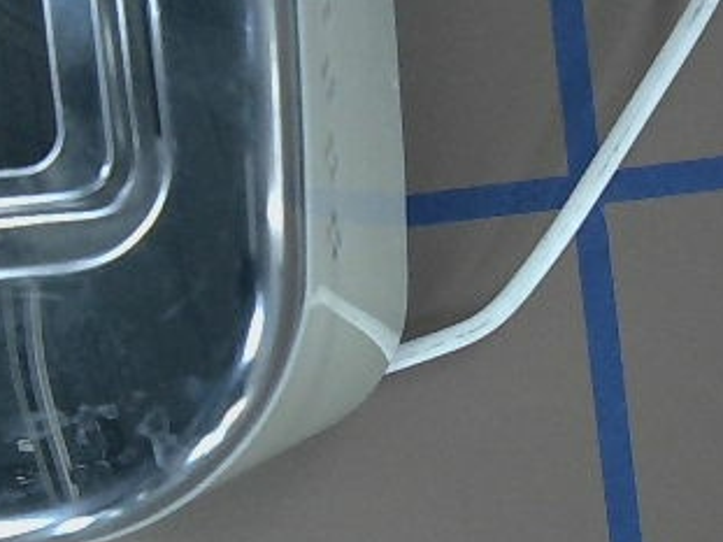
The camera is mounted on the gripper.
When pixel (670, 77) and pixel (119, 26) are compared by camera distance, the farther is pixel (670, 77).
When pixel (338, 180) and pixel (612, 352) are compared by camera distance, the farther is pixel (612, 352).
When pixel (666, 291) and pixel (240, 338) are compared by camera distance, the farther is pixel (666, 291).
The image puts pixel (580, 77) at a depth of 13 in.
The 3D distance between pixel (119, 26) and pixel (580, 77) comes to 8 in.
